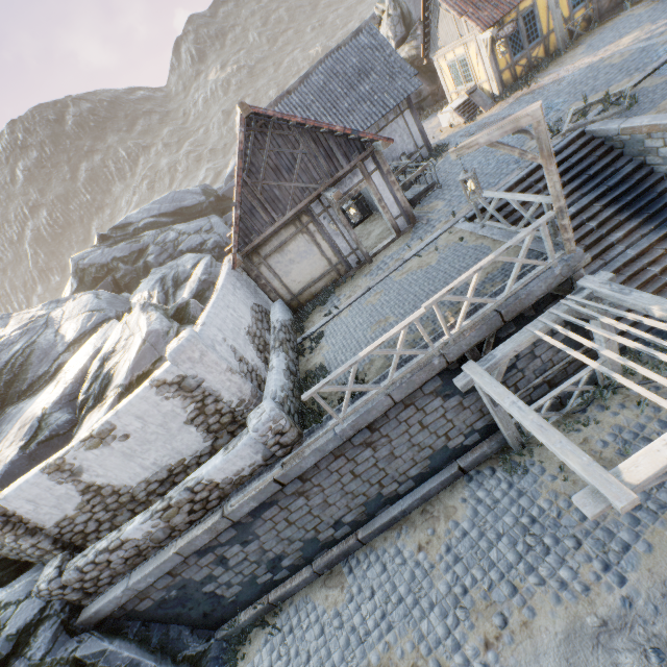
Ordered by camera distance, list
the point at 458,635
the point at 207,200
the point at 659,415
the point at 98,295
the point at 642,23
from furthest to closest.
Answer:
the point at 207,200, the point at 98,295, the point at 642,23, the point at 659,415, the point at 458,635

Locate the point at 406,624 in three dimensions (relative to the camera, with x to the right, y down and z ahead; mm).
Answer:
(1528, 6059, 6938)

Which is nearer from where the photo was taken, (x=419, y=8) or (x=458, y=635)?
(x=458, y=635)

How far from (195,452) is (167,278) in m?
15.2

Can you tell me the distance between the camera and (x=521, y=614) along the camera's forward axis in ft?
19.9

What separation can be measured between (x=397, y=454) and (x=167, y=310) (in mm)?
11842

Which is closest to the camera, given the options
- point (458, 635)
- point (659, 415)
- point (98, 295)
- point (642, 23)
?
point (458, 635)

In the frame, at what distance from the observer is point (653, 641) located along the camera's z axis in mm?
5066

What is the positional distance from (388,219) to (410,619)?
11053 millimetres

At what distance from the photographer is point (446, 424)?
7.94 m

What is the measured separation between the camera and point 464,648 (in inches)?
244

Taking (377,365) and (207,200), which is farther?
(207,200)

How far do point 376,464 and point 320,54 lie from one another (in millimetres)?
86956

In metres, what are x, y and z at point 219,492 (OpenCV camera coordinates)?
(-2.60, 3.63, 7.61)

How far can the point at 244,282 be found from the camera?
36.9 feet

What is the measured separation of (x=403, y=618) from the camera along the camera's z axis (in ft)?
23.1

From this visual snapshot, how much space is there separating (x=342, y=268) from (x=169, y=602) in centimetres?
1080

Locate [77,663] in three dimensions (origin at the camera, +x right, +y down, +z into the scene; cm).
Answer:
(-566, 730, 738)

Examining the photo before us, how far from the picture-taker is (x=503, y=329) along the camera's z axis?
737 cm

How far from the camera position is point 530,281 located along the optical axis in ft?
22.9

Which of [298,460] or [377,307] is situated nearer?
[298,460]

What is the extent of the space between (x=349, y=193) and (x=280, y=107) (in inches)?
296

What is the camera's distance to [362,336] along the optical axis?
917 centimetres
